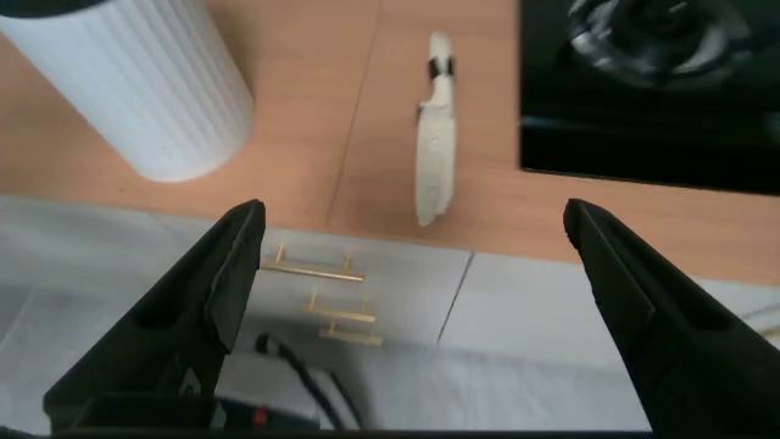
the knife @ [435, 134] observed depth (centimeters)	43
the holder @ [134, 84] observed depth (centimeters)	33
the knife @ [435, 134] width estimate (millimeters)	44
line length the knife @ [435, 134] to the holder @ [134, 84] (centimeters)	28
